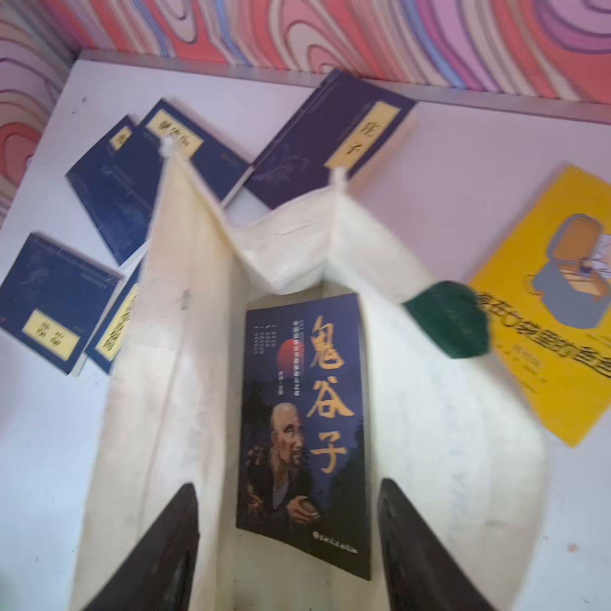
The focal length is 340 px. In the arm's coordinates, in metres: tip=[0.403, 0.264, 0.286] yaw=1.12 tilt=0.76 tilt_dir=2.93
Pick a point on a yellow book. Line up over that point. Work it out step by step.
Yellow book: at (598, 272)
Going straight down, the gripper lands at: (355, 432)
Offset right in the image ≈ 0.234 m
Offset up in the image ≈ 0.140 m
Image right, in the arm's axes = (cos(yaw), sin(yaw)) = (cos(1.12), sin(1.12)) = (0.436, 0.900)
Image up, in the arm's axes = (-sin(yaw), cos(yaw)) = (-0.900, 0.436)
Move = offset right × image right + offset up × image up = 0.234 × (0.436, 0.900) + 0.140 × (-0.900, 0.436) = (-0.024, 0.272) m
Goal = tip + move = (0.403, 0.264) + (-0.024, 0.272) = (0.379, 0.536) m
Distance to move = √((-0.024)² + 0.272²) = 0.273 m
Lined up before moving (within 0.02 m)? 0.273 ≥ 0.02, so no
